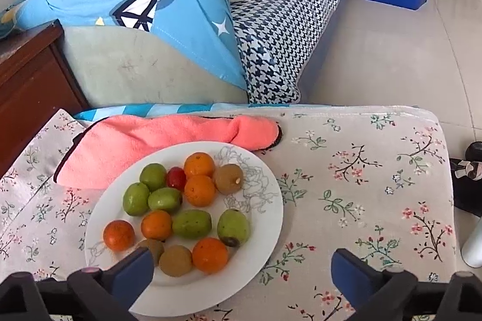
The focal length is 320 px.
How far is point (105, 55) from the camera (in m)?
0.465
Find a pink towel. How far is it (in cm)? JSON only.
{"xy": [115, 142], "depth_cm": 39.3}
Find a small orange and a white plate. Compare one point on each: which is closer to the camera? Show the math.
Small orange: pixel (199, 189), depth ≈ 30.5 cm
White plate: pixel (192, 293), depth ≈ 25.1 cm
Depths: 25.1 < 30.5
Closer to the camera: white plate
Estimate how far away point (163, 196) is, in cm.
30.7
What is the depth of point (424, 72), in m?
0.957
